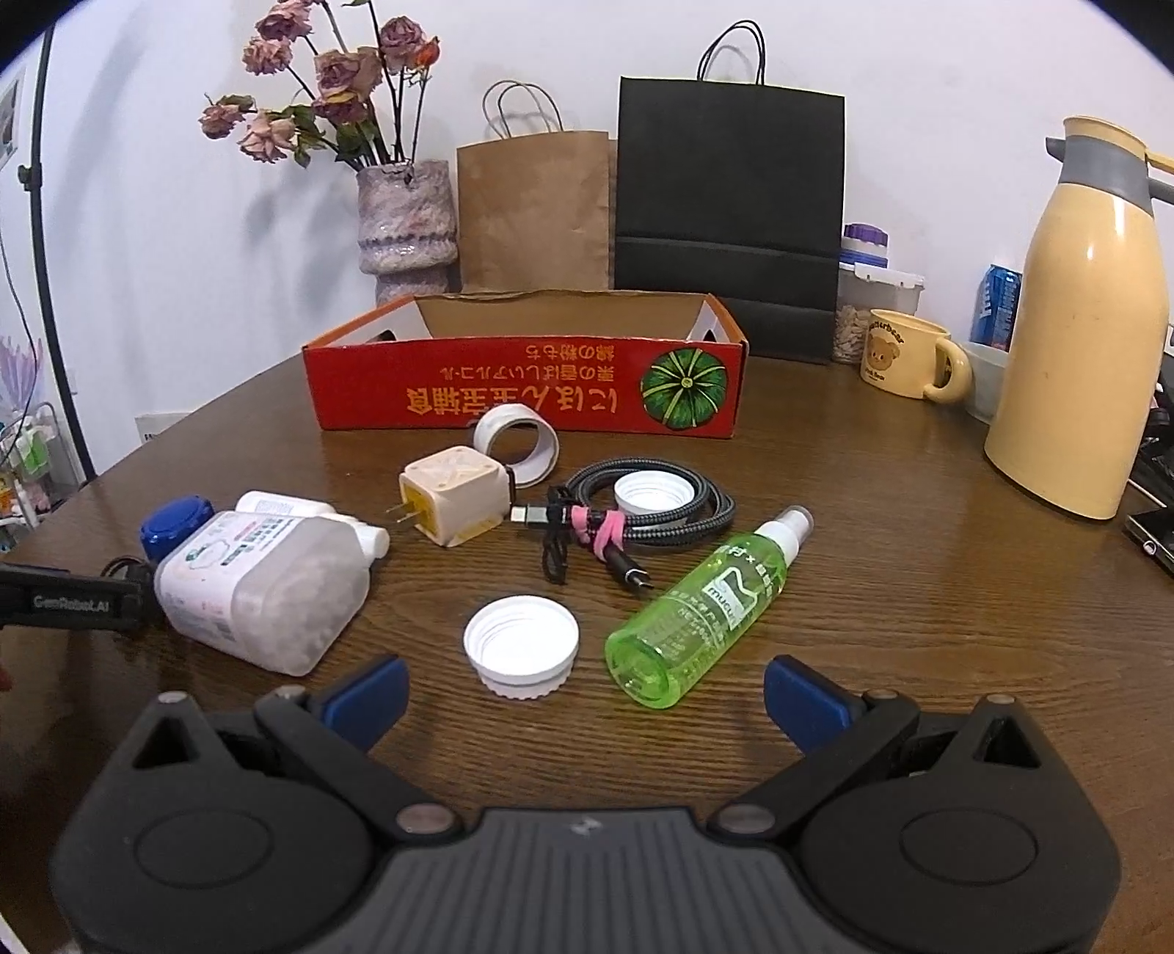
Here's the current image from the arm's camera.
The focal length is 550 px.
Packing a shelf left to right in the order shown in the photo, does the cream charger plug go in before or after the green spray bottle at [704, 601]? before
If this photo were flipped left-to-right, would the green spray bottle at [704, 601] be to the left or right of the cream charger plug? left
